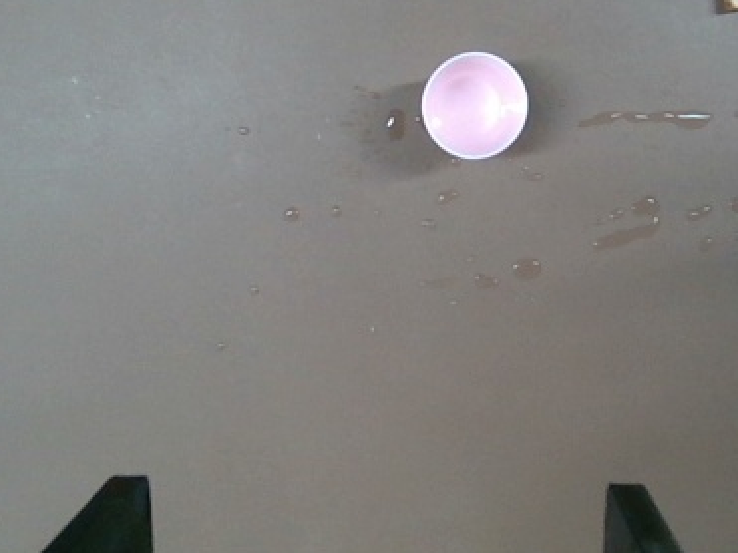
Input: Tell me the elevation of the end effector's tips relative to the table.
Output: 496 mm
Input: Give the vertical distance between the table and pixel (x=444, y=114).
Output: 34 mm
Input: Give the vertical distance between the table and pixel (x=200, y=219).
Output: 0 mm
